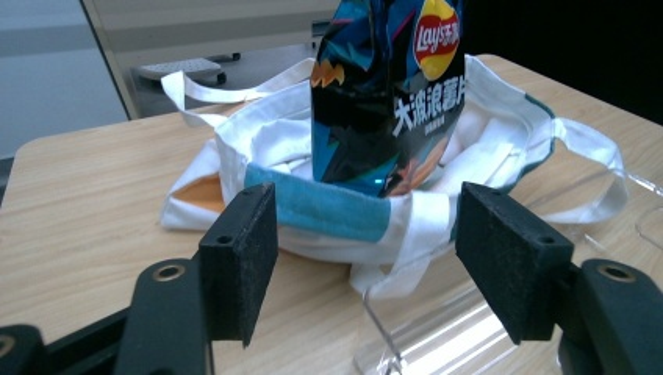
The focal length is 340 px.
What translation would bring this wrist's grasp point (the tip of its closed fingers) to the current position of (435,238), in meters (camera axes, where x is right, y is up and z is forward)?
(0.051, -0.022, 0.085)

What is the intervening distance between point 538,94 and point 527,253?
1.965ft

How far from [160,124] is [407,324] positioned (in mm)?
386

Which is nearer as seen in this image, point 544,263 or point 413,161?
point 544,263

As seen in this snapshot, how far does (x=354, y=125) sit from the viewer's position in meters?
0.223

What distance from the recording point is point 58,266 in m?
0.276

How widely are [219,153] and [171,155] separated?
0.155 m

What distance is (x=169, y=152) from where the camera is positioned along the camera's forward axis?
0.396 metres

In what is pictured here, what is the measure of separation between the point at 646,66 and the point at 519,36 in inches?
18.45

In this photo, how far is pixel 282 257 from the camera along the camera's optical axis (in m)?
0.290

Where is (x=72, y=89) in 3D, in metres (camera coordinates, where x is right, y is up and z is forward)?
(-0.899, 0.340, 1.167)

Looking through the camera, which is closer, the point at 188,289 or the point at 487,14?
the point at 188,289

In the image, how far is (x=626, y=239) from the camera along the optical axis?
0.322 m

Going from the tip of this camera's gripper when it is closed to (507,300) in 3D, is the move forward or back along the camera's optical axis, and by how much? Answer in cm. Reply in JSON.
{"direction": "back", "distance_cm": 3.5}

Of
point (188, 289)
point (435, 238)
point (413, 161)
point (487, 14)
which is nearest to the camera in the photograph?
point (188, 289)

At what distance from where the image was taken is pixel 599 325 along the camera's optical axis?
54mm

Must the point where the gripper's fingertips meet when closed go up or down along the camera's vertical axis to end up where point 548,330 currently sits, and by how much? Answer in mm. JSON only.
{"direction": "down", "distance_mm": 24}

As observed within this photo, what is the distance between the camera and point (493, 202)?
89mm

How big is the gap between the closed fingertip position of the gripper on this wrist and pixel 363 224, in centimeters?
9.6

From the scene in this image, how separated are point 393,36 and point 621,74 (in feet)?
4.379

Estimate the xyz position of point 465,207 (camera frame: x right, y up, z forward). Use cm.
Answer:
(3.9, -0.6, 9.8)

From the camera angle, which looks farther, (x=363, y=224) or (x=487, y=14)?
(x=487, y=14)

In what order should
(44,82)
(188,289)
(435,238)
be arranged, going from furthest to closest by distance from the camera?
(44,82)
(435,238)
(188,289)

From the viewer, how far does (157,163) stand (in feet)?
1.247

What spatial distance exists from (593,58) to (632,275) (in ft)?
4.880

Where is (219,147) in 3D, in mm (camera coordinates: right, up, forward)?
(-90, 32, 271)

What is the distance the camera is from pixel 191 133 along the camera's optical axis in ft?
1.402
